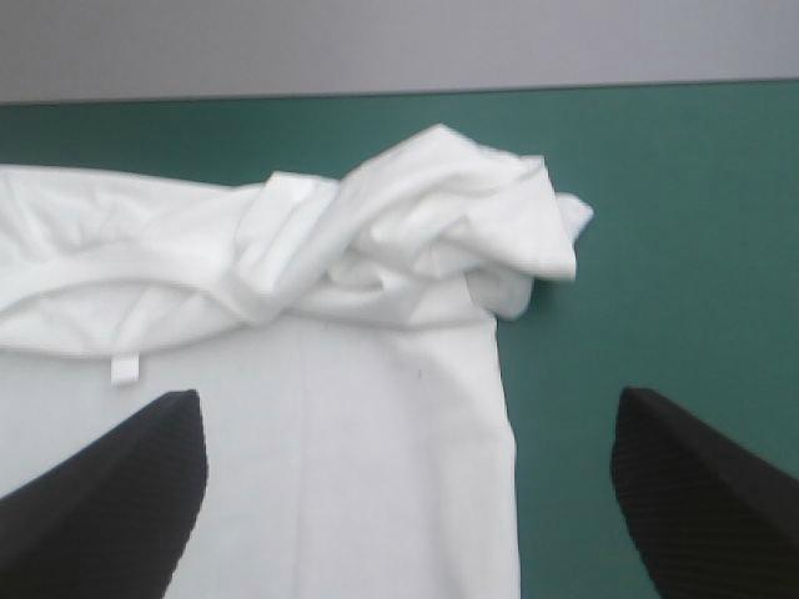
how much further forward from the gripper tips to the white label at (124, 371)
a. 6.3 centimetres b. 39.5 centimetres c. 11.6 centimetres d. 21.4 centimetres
d
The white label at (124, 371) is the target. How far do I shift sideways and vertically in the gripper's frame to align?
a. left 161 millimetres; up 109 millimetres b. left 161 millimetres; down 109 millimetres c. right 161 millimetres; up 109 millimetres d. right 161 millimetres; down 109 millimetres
b
